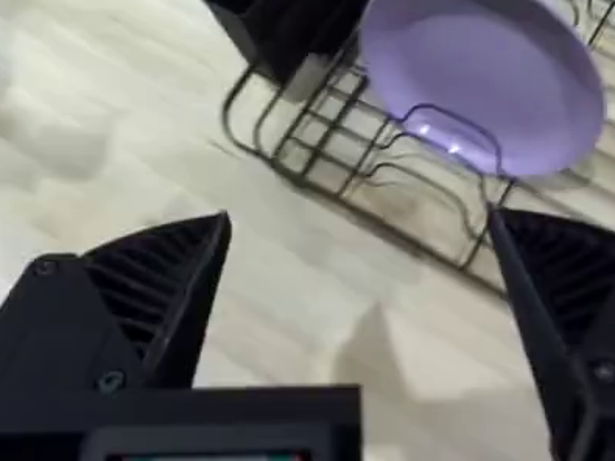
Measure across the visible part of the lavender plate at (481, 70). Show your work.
Actual span: about 17.0 cm
Opposite edges: (369, 3), (599, 135)
Span in the image = sqrt((599 - 369)^2 + (135 - 3)^2) = 265 px
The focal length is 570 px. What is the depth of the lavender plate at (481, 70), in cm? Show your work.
Distance from the camera = focal length * actual span / span in the image = 570 * 17.0 / 265 = 36.6 cm
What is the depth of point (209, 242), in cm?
17.0
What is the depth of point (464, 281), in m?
0.430
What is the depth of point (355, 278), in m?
0.438
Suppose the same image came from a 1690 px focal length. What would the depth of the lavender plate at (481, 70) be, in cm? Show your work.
Distance from the camera = focal length * actual span / span in the image = 1690 * 17.0 / 265 = 108.4 cm
